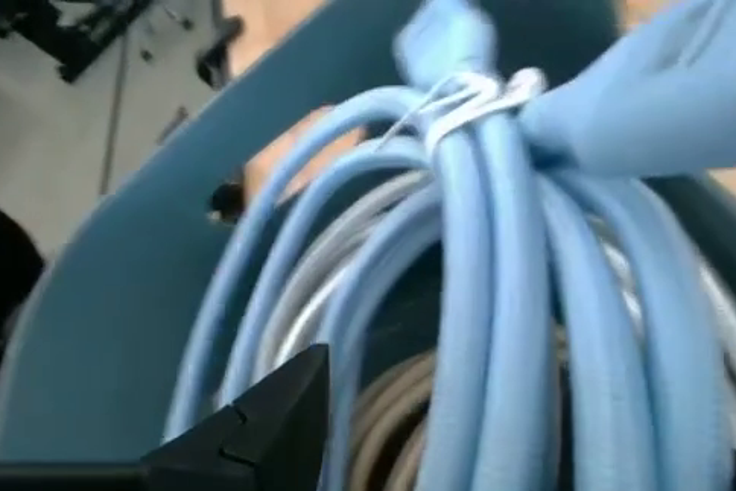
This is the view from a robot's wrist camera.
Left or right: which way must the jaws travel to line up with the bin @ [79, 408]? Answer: That's left.
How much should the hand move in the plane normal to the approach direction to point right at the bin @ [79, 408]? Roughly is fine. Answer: It's 0.10 m left and 0.04 m down in the gripper's frame.
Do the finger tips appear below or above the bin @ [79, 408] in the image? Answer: The finger tips appear above the bin @ [79, 408] in the image.
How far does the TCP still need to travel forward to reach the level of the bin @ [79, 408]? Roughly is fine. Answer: Something like 0.04 m.
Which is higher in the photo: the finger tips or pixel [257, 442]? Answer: In the photo, the finger tips appear higher than pixel [257, 442].
